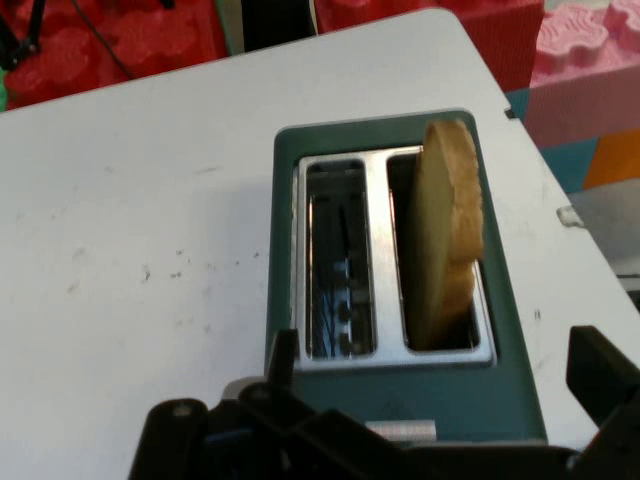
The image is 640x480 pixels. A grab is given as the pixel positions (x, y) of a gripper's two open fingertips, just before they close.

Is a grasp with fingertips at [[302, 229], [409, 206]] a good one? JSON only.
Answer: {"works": false, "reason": "misses"}

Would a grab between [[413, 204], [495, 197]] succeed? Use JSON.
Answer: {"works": true}

